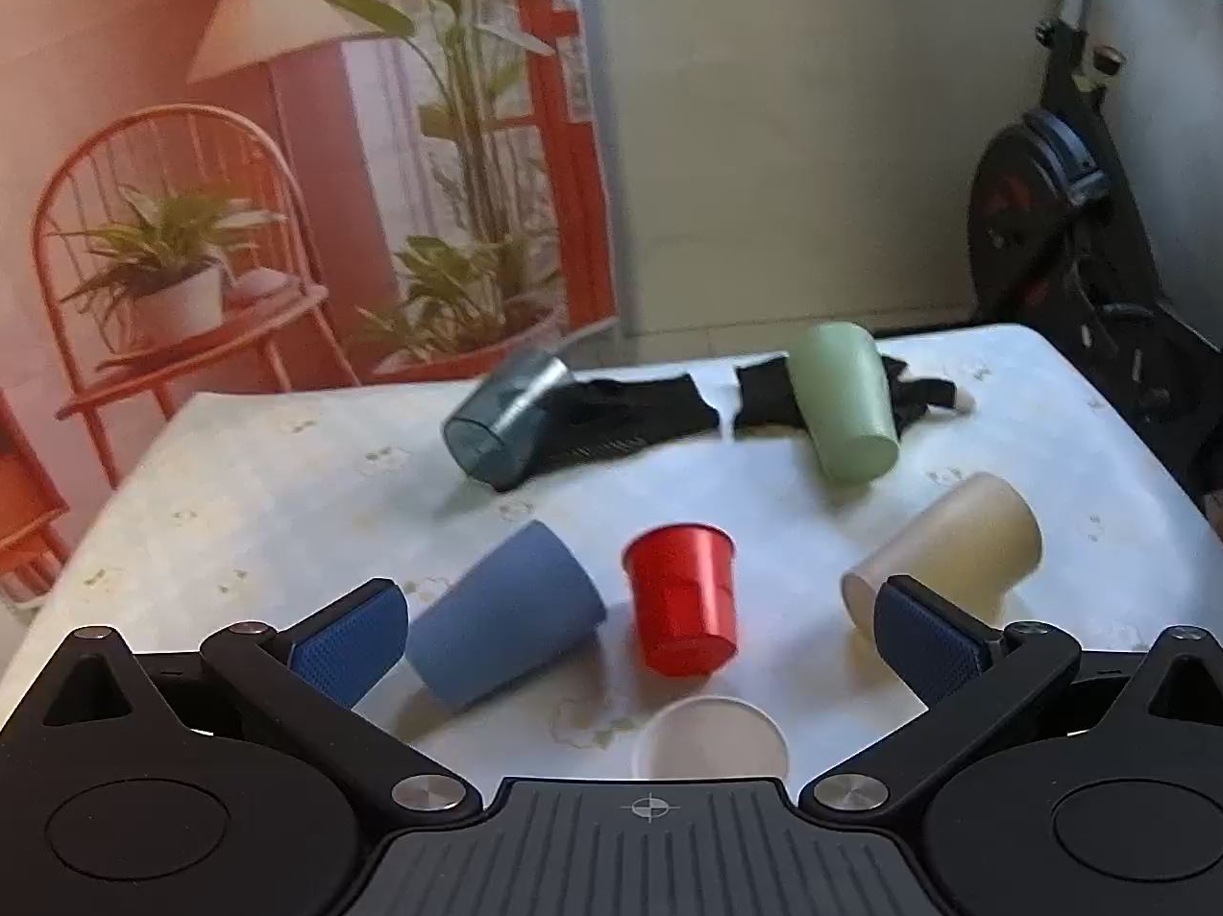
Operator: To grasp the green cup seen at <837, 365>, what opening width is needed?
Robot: 6.3 cm
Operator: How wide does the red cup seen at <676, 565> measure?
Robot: 5.2 cm
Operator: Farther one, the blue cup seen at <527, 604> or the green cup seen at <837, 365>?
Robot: the green cup
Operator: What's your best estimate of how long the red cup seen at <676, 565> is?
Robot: 8.2 cm
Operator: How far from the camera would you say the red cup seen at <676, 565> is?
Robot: 36.8 cm
